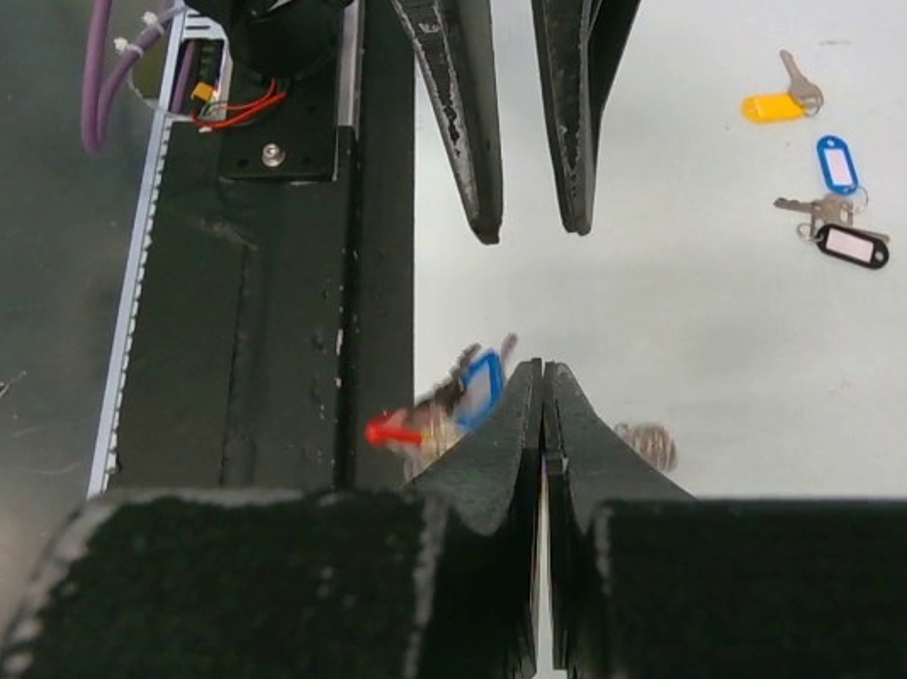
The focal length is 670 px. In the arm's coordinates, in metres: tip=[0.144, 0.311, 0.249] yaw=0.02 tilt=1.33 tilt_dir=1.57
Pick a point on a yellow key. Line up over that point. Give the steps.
Yellow key: pixel (770, 104)
Spot straight below the gripper: (516, 510)
Offset right in the image ≈ 0.174 m
Offset up in the image ≈ 0.276 m
Image right, in the arm's axes = (cos(yaw), sin(yaw)) = (cos(0.02), sin(0.02)) = (1.000, 0.020)
Image up, in the arm's axes = (-sin(yaw), cos(yaw)) = (-0.020, 1.000)
Move = offset right × image right + offset up × image up = 0.174 × (1.000, 0.020) + 0.276 × (-0.020, 1.000) = (0.168, 0.279) m
Target = tip + move = (0.144, 0.311) + (0.168, 0.279) = (0.312, 0.590) m
Distance to move = √(0.168² + 0.279²) = 0.326 m
Lined up before moving (within 0.02 m)? 0.326 ≥ 0.02, so no
